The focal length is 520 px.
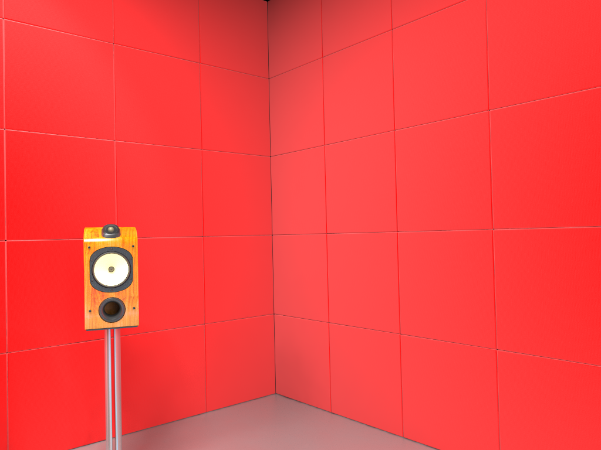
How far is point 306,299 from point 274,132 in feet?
3.51

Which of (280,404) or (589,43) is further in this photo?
(280,404)

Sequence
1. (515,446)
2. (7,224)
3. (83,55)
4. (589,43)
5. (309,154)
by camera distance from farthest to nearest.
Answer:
(309,154) → (83,55) → (7,224) → (515,446) → (589,43)

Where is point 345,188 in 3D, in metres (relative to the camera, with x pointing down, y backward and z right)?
(-0.20, -2.81, 0.24)

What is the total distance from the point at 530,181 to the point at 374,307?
1003mm

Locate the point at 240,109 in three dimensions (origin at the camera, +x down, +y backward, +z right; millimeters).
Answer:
(-703, -3173, -363)

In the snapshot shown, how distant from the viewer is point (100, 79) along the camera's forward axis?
2.61m

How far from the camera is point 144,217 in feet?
9.01

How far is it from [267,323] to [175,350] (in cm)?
64

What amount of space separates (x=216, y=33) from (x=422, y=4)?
1252mm

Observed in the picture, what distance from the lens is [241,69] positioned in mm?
3185

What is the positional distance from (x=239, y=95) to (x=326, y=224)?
38.2 inches

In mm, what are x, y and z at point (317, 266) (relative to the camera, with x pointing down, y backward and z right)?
(237, -2981, 99)

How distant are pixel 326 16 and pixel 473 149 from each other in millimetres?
1246

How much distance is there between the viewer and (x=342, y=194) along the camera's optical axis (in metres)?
2.83

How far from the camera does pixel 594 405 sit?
187cm

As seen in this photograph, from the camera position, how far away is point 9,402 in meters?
2.31

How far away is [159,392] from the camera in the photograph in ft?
9.09

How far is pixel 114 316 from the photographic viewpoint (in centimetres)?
208

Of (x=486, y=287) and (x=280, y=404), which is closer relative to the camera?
(x=486, y=287)

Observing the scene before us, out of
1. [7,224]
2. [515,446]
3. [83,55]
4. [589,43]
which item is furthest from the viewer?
[83,55]

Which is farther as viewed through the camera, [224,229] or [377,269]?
[224,229]

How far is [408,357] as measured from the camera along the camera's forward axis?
250 centimetres
